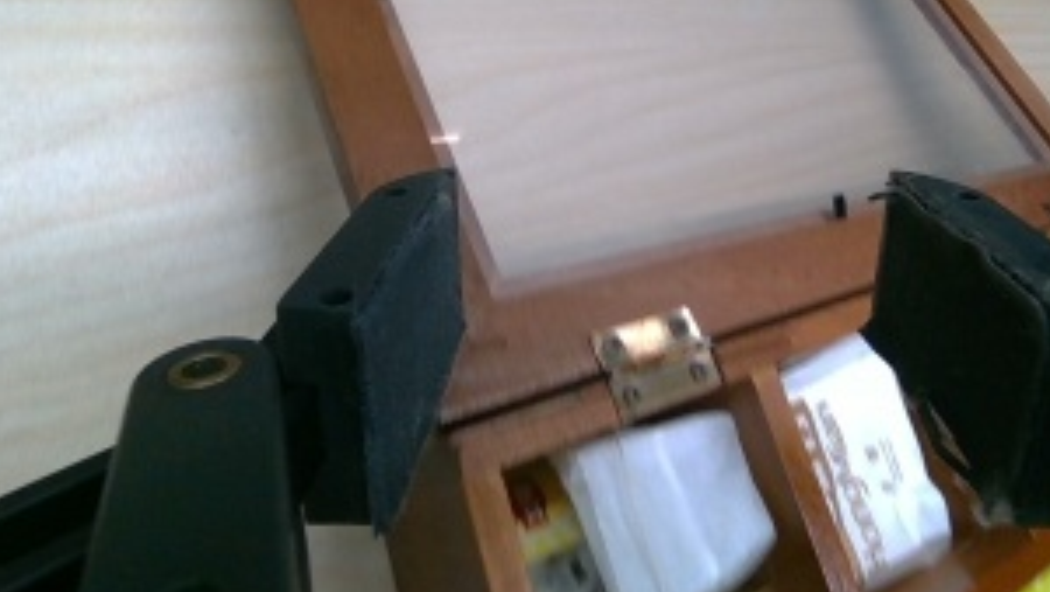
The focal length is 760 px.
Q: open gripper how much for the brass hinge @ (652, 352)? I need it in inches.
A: 0.6 inches
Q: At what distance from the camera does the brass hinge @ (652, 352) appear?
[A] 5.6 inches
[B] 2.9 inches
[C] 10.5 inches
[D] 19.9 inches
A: [A]
